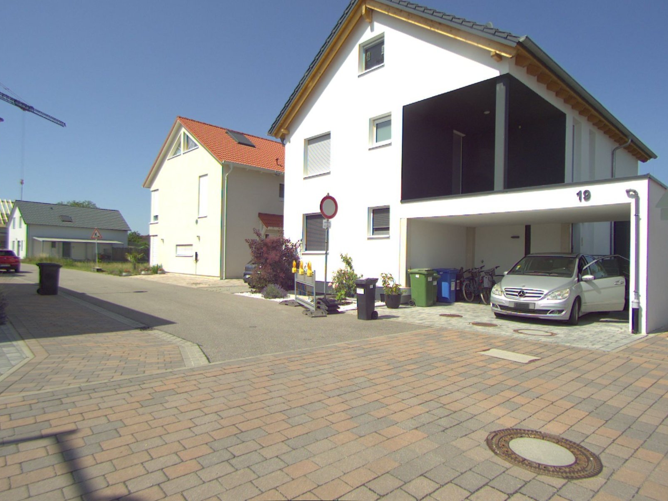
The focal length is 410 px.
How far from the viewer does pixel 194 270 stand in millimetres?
22599

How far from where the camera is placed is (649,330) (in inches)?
334

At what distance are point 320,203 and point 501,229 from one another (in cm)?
752

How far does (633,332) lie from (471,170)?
881 cm

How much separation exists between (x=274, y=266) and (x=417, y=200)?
5.91 m

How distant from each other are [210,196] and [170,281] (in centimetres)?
526

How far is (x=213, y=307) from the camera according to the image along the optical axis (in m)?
10.7

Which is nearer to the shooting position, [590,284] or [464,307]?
[590,284]

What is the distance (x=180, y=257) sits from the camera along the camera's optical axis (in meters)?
23.7

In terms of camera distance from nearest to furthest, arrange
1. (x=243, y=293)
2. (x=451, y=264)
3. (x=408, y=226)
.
(x=408, y=226) → (x=243, y=293) → (x=451, y=264)

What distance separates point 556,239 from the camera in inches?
535

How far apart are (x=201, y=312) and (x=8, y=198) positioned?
73626 millimetres

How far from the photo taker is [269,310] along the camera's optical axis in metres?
10.2

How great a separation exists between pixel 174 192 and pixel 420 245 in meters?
17.0

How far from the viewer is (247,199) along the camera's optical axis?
21.9m

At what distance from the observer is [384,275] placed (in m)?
11.6

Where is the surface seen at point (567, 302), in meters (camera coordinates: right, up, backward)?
(4.94, -1.07, -9.00)

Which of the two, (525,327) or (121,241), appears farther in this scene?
(121,241)

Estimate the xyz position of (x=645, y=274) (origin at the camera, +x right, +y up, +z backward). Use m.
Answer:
(6.38, -0.46, -8.79)

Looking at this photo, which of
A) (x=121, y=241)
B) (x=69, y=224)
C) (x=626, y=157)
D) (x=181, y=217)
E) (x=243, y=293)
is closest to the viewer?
(x=243, y=293)

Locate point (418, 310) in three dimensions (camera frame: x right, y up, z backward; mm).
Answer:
(2101, -1452, -10419)

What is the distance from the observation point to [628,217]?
28.5 feet

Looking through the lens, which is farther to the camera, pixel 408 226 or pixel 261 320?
pixel 408 226
